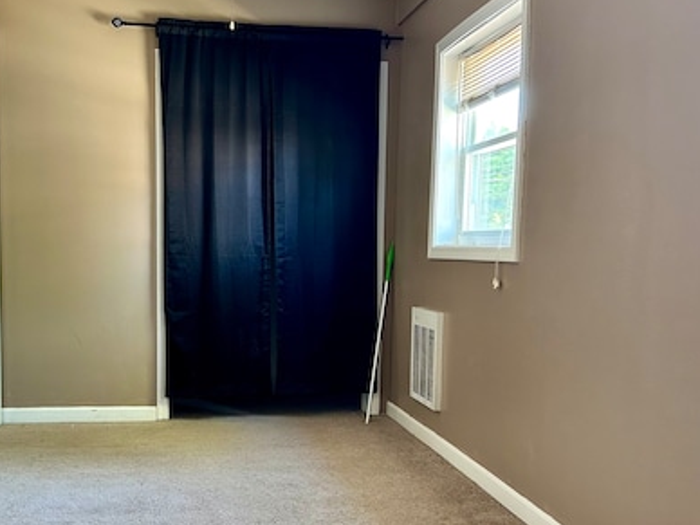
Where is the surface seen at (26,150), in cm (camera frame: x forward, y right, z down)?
(405, -187, -64)

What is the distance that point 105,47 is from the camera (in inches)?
164

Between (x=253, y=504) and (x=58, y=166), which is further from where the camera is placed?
(x=58, y=166)

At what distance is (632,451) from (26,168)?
3498 mm

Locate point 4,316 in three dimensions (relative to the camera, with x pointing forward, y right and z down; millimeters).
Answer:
(4013, -2024, 316)

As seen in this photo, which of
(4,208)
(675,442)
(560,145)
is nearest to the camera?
(675,442)

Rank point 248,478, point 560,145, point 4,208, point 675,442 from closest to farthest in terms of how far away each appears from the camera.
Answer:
point 675,442
point 560,145
point 248,478
point 4,208

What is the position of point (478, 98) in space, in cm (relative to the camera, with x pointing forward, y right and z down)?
(356, 61, -78)

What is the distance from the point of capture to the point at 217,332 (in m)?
4.22

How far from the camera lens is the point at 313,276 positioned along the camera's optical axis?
4.36 meters

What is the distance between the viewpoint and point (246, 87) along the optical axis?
4.23 meters

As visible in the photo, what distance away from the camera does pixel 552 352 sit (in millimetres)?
2587

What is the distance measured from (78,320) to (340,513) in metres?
2.20

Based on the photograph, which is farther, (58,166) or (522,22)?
(58,166)

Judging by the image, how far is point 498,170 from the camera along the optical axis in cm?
333

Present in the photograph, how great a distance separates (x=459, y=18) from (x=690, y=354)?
2232 millimetres

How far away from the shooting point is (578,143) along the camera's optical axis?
8.19 ft

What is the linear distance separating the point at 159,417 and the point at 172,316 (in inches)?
24.6

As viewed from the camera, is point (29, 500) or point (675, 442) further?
point (29, 500)

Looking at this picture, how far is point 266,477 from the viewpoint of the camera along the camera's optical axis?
10.3 ft

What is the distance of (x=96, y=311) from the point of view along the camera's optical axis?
413 centimetres

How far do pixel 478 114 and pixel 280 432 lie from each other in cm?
200

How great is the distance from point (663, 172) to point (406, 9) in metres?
2.69
